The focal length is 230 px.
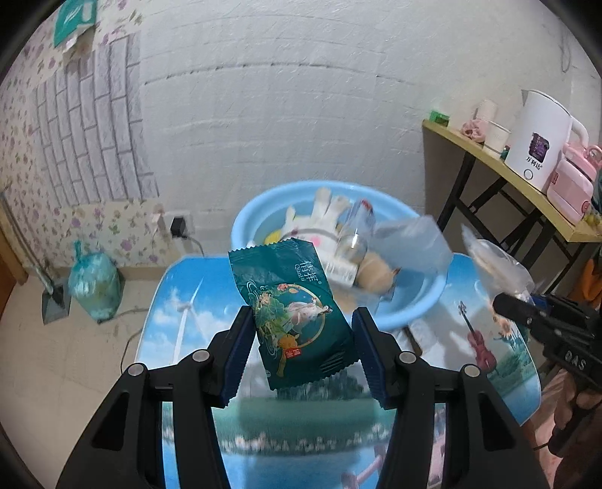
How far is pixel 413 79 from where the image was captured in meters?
0.503

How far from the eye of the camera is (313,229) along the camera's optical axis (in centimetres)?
26.6

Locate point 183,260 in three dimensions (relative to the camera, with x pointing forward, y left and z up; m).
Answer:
(0.339, 0.192, -0.015)

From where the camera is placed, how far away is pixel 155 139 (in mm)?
548

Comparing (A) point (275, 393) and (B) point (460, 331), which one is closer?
(A) point (275, 393)

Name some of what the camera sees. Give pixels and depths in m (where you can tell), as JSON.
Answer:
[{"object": "dark green snack packet", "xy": [294, 312], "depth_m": 0.116}, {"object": "white plush toy", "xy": [316, 222], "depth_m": 0.273}, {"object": "side table", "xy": [529, 192]}, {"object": "tied rubbish bag", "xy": [94, 282]}, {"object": "white kettle", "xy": [538, 139]}, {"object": "light blue basin", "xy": [399, 320], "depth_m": 0.173}]

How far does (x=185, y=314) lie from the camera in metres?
0.267

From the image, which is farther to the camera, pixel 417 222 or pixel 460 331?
pixel 460 331

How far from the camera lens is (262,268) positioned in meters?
0.135

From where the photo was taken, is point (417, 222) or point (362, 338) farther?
point (417, 222)

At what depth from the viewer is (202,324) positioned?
10.26 inches

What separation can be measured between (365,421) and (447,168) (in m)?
0.892

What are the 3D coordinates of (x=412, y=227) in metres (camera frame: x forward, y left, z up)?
(0.213, -0.112, 0.024)

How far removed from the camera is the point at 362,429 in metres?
0.176

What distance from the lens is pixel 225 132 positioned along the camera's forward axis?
1.919 feet

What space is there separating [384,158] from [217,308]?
68.9cm

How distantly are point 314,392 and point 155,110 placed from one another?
770mm

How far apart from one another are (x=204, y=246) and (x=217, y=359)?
87.1 cm
